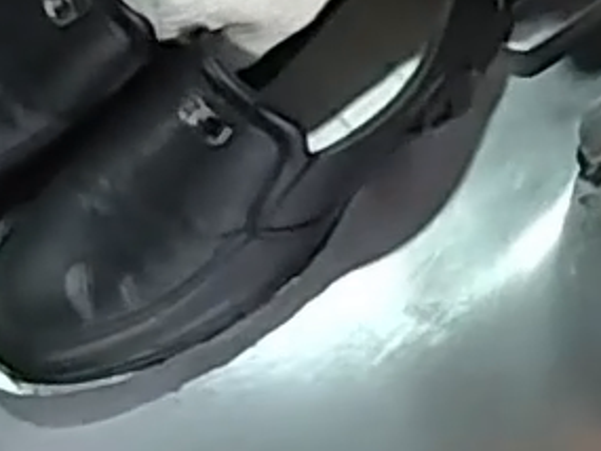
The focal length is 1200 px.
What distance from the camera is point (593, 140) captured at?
1.847ft

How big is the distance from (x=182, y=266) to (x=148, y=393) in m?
0.077

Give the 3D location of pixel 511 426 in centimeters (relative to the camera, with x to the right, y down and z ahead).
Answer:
(9.9, 9.5, 57.0)

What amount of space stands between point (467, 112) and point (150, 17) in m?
0.162

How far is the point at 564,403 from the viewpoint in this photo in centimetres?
56.9

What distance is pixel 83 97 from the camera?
0.515 m

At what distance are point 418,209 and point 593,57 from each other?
11.7 cm

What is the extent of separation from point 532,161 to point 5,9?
257mm

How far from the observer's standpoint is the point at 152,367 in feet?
1.791

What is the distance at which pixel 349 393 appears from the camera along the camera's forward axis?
22.38 inches

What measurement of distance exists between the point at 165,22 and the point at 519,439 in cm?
25.6

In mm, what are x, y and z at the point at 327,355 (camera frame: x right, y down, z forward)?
(13, 61, 566)

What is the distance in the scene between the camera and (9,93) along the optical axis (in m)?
0.520

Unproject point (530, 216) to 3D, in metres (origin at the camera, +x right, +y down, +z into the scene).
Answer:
(0.110, -0.005, 0.575)

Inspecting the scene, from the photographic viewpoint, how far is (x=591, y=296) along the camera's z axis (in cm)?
56.9

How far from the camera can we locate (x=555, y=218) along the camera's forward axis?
57.5 cm

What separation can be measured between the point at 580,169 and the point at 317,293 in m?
0.139

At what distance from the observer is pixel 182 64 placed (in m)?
0.509
